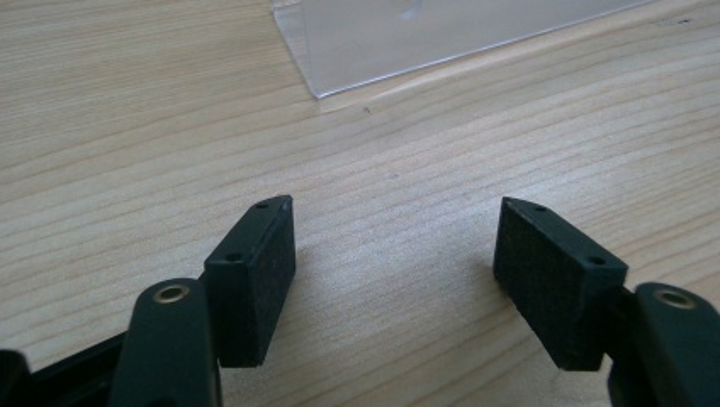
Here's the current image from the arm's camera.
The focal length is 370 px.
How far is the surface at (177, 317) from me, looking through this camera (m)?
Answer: About 0.063m
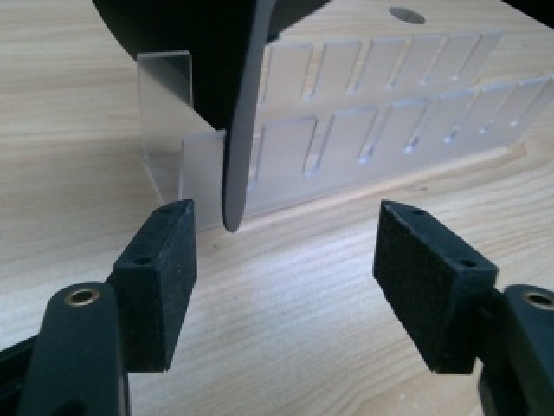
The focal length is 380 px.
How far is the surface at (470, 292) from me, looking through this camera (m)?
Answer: About 0.074m
